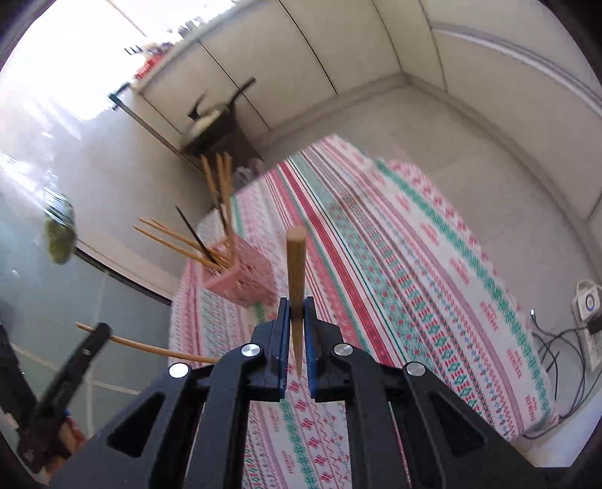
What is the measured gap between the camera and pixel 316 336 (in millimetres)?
90

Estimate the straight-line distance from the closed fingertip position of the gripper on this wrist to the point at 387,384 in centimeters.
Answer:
7.1

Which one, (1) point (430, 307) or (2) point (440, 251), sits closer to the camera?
(1) point (430, 307)

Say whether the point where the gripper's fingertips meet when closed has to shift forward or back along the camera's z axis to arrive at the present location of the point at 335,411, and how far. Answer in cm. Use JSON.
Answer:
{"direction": "forward", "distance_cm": 10.2}

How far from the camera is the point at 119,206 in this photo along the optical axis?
22.87 inches

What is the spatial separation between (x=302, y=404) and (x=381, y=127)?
3.296 feet

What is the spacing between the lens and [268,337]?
0.303 feet

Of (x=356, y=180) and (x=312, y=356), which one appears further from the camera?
(x=356, y=180)

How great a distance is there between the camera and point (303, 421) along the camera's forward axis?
9.49 inches

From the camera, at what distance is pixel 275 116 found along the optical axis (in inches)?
41.67

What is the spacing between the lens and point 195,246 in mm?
345

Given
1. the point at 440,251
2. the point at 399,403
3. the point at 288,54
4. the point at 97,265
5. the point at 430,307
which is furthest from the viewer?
the point at 288,54

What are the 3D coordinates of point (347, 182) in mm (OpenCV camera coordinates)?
(90, -119, 399)

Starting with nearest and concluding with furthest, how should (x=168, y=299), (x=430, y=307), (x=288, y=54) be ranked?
1. (x=430, y=307)
2. (x=168, y=299)
3. (x=288, y=54)

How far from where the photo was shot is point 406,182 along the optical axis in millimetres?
347

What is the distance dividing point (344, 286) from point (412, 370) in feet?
0.830

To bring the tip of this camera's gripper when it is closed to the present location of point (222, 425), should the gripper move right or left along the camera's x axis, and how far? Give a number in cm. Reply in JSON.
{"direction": "left", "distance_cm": 2.1}

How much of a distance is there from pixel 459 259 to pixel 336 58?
1.087m

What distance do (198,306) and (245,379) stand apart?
1.423 ft

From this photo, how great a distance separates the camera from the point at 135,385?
1.123 feet

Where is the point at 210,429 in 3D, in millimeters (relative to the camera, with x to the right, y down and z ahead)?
(-23, 47, 43)

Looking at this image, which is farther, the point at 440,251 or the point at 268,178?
the point at 268,178

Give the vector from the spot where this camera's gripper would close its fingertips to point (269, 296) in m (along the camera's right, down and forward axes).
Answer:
(-0.046, 0.041, 0.242)

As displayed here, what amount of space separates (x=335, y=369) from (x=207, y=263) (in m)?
0.308

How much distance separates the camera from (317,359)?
3.05 inches

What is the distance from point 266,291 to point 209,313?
0.155 m

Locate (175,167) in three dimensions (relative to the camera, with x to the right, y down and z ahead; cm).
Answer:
(-56.2, -37.7, 92.0)
